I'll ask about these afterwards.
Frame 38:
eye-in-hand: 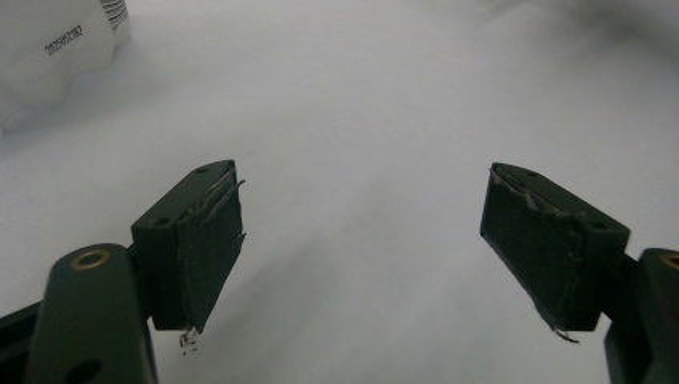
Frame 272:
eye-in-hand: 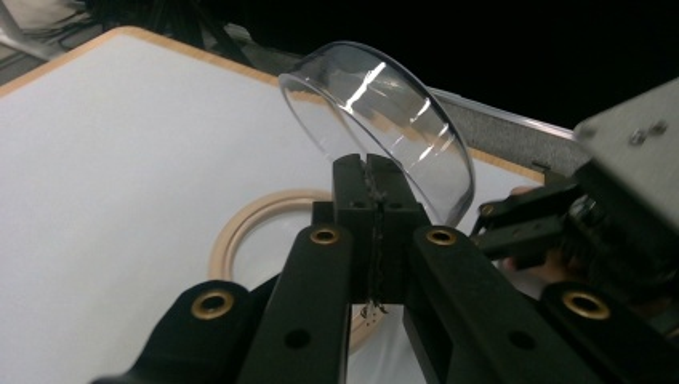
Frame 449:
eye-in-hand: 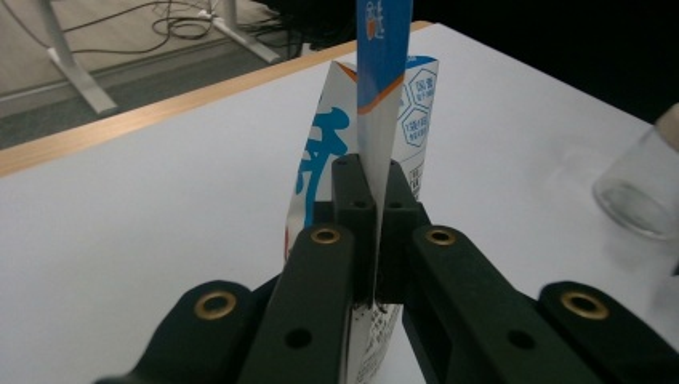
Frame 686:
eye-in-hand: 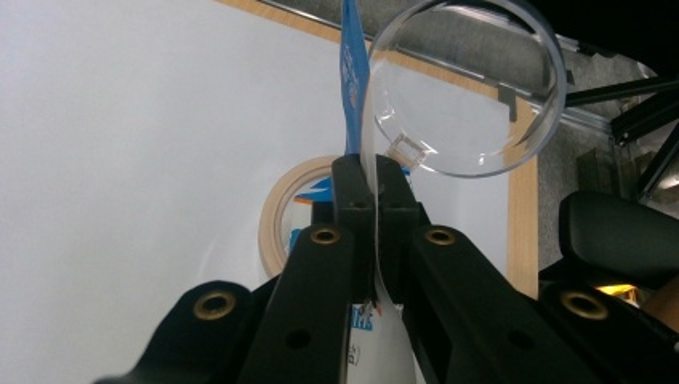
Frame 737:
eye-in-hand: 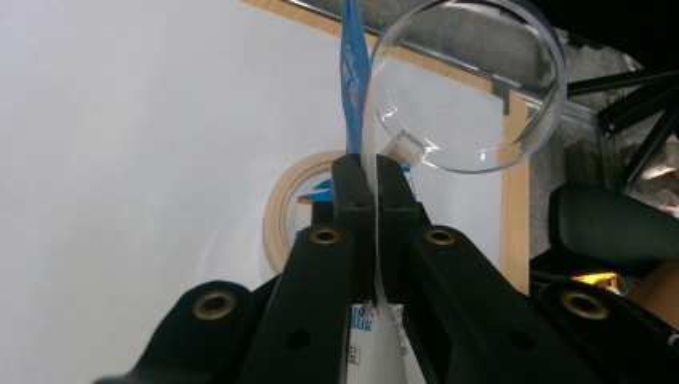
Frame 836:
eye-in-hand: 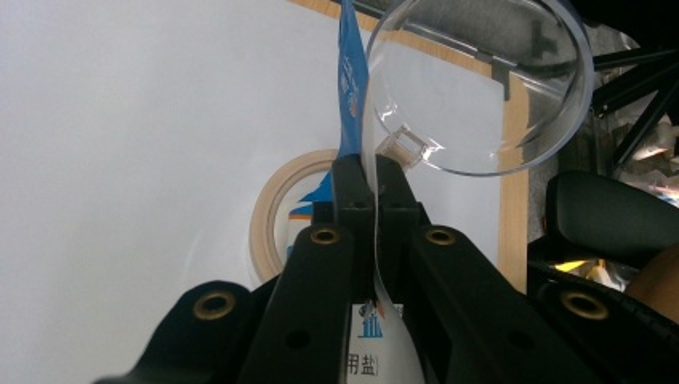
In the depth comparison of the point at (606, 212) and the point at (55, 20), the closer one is the point at (55, 20).
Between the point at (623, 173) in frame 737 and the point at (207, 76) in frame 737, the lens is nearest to the point at (207, 76) in frame 737.
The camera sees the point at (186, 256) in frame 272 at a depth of 24.4 centimetres.
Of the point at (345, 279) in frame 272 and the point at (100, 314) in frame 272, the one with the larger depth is the point at (100, 314) in frame 272.
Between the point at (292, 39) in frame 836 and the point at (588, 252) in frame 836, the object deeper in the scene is the point at (588, 252) in frame 836.
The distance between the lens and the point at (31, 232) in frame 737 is 21.5 centimetres.
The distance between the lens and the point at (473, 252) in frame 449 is 7.2 centimetres.
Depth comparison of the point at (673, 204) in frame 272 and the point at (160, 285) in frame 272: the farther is the point at (160, 285) in frame 272.
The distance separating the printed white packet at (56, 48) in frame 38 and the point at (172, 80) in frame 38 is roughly 4.7 centimetres.
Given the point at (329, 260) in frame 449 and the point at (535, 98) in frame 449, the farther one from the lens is the point at (535, 98) in frame 449.
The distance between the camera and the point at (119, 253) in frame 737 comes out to 22.3 centimetres.
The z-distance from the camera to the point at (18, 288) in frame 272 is 22.0 centimetres.
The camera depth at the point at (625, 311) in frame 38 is 6.9 centimetres.
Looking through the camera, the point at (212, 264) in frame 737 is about 23.5 centimetres away.
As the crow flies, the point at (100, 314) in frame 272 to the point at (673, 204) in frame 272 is 28.8 centimetres.
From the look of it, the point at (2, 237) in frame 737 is 21.0 centimetres from the camera.
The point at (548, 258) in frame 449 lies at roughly 26.6 centimetres from the camera.
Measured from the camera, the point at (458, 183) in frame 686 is 30.8 centimetres away.
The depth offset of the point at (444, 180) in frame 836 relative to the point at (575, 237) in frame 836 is -7.0 centimetres.
